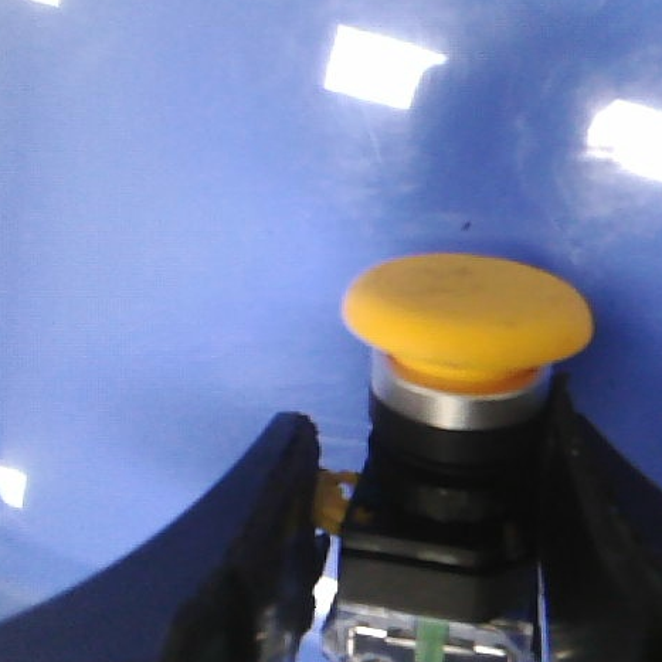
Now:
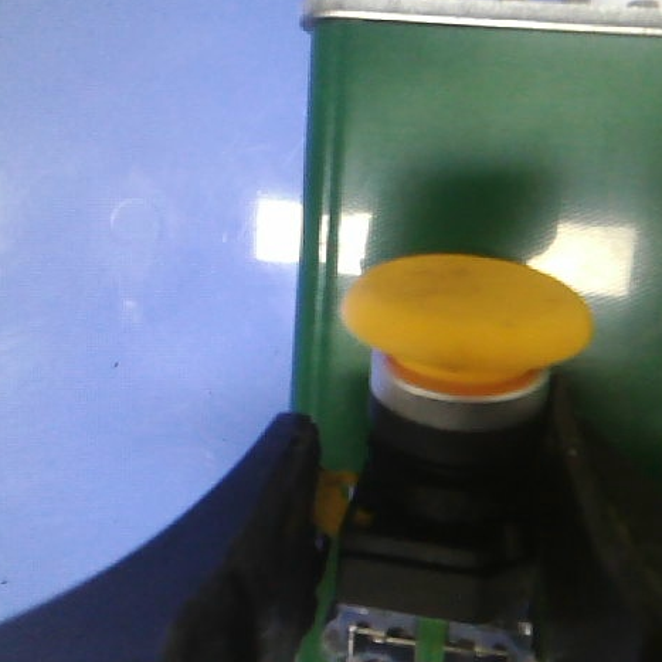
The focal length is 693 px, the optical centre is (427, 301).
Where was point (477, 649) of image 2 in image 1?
moved
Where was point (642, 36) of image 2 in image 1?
out of view
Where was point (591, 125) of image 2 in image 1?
out of view
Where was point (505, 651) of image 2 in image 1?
moved
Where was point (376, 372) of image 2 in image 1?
moved
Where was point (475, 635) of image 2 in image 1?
moved
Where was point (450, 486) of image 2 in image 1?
moved
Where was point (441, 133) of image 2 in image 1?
out of view
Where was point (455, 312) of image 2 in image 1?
moved
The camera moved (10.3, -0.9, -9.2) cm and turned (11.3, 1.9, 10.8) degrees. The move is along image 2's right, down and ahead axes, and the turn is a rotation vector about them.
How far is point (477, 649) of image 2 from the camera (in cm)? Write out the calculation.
Match in image 1: it moved, so can't triangulate
Depth ≈ 11.5 cm
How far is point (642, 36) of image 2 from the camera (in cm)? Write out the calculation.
Match in image 1: out of view, so can't triangulate
Depth ≈ 14.7 cm
